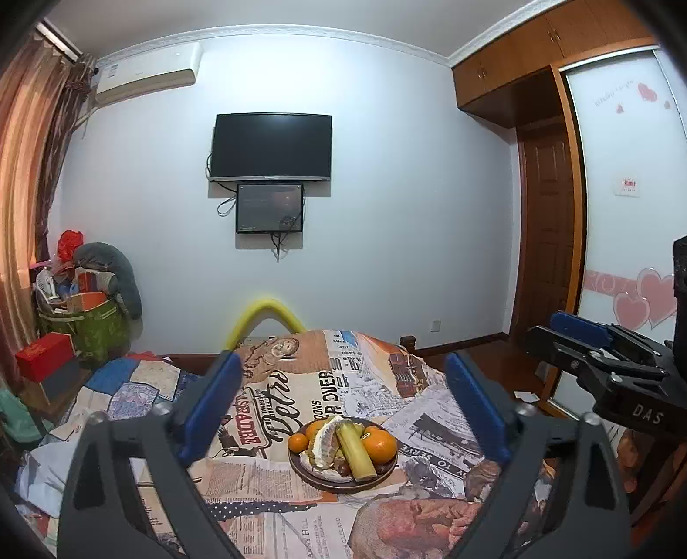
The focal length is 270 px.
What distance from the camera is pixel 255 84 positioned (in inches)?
53.18

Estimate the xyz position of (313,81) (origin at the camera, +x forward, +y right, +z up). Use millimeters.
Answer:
(1444, -208, 1334)

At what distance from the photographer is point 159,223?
1.36m

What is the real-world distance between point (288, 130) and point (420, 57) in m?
1.35

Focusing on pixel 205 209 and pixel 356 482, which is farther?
pixel 205 209

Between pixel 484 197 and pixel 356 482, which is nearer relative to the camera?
pixel 356 482

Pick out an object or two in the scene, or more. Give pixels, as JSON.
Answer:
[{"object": "newsprint-covered desk", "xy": [275, 512]}]

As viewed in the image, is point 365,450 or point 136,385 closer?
point 365,450

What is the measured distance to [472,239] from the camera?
1.98 m

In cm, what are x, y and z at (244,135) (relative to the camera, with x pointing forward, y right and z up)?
(134.6, -58.8, 84.9)

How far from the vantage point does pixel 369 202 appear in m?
1.70

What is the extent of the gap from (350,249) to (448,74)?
5.838 feet

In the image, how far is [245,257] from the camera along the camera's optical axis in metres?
1.55

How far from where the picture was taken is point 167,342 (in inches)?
58.71

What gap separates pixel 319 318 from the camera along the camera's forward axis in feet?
5.74

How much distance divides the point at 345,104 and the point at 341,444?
6.072ft

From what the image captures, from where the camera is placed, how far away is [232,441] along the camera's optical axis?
409 millimetres

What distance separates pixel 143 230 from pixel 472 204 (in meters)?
2.39
